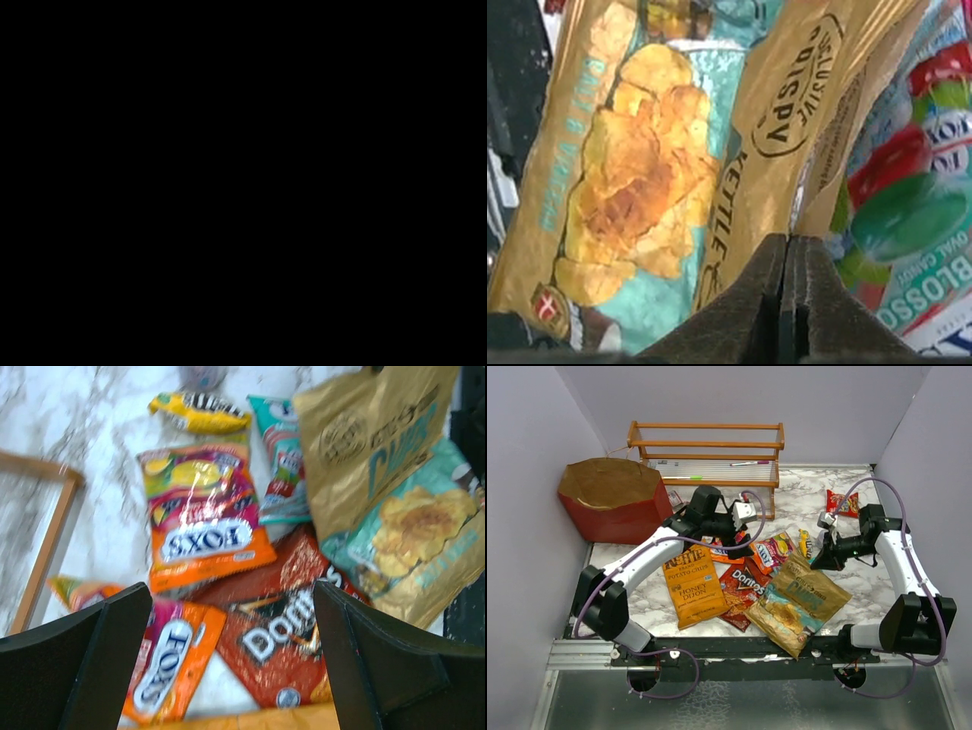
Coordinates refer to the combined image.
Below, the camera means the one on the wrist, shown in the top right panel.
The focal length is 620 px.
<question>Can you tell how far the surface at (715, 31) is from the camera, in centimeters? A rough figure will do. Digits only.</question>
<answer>30</answer>
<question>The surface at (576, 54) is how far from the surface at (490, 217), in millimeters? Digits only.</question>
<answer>132</answer>
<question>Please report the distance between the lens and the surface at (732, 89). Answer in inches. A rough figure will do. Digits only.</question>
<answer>12</answer>
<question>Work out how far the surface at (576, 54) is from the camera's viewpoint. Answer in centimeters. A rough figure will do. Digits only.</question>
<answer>33</answer>
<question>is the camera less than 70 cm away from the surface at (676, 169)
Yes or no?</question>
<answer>Yes</answer>
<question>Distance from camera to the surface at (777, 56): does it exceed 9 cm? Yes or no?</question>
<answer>Yes</answer>
